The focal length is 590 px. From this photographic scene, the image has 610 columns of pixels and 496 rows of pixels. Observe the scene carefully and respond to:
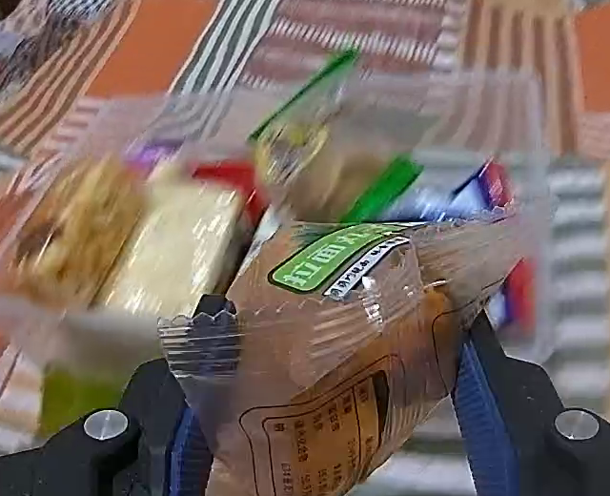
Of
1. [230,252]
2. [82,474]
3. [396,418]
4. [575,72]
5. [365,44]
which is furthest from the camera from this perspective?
[365,44]

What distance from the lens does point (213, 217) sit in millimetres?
266

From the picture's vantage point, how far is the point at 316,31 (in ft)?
1.87

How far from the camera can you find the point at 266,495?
0.324 feet

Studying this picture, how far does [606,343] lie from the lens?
0.23m

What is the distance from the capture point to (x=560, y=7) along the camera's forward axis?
560 mm

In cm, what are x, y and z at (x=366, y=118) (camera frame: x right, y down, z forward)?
(2.8, -5.8, 26.1)

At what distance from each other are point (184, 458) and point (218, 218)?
0.19 metres

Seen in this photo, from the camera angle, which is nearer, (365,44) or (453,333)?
(453,333)

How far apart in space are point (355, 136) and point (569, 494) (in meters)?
0.20

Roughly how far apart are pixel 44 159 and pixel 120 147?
0.888 feet

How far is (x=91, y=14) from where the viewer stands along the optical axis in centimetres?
101.0

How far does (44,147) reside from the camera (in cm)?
58.5

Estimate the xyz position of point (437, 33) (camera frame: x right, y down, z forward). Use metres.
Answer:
(0.131, -0.211, 0.548)

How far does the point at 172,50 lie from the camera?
641 mm

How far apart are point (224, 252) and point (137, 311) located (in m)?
0.05

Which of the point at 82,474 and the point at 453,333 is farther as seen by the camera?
the point at 453,333

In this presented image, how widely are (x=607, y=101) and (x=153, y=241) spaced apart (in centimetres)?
39.7

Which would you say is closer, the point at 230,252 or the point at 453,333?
the point at 453,333

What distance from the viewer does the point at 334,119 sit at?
263 mm

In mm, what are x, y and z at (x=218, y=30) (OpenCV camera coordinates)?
(-100, -245, 633)

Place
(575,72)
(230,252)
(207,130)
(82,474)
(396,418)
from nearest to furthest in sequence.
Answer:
1. (82,474)
2. (396,418)
3. (230,252)
4. (207,130)
5. (575,72)
